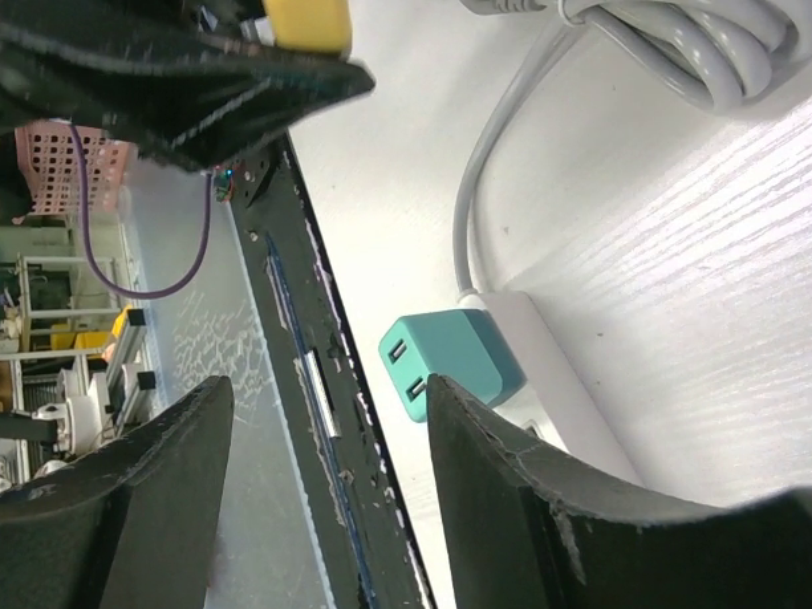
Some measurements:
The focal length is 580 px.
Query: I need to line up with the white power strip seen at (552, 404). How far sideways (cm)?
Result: Around 9.1 cm right.
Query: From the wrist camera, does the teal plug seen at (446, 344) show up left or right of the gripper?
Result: Confirmed: right.
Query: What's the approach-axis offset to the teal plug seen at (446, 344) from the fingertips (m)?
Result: 0.056 m in the pointing direction.
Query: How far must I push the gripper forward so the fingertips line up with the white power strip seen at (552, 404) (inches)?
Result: Approximately 1.6 in.
